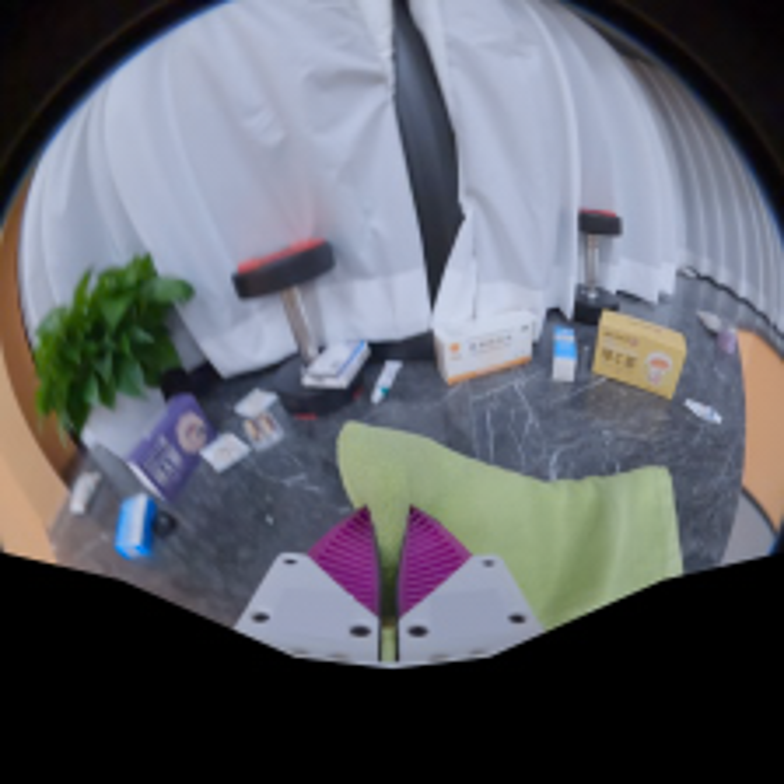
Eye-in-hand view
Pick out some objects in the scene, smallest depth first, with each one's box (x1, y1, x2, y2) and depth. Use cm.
- black and red dumbbell: [234, 242, 360, 416], 37.2 cm
- purple box: [126, 396, 214, 500], 38.6 cm
- black and red dumbbell: [574, 210, 623, 326], 45.2 cm
- small white box: [200, 434, 252, 472], 45.5 cm
- blue and white box: [553, 326, 578, 382], 46.3 cm
- small white box: [301, 340, 371, 388], 46.8 cm
- small white box: [434, 312, 536, 385], 47.9 cm
- white tube: [371, 360, 402, 402], 56.0 cm

